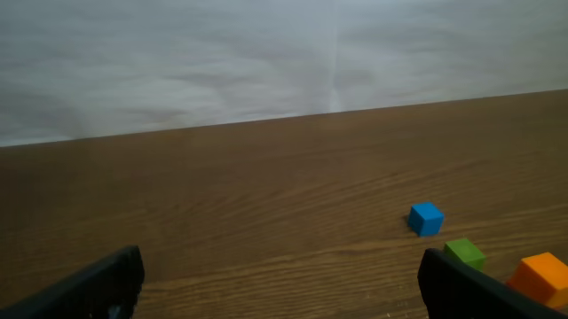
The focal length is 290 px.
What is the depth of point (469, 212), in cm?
37.0
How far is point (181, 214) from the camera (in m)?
0.380
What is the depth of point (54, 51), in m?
0.506
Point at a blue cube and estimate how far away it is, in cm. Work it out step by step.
Position in the image: (426, 218)
Opposite edges: (412, 206), (438, 232)
Apparent size = sqrt((438 - 412)^2 + (232 - 206)^2) = 37 px
Actual size ≈ 4.2 cm
Distance = focal length * actual size / apparent size = 290 * 4.2 / 37 = 32.9 cm
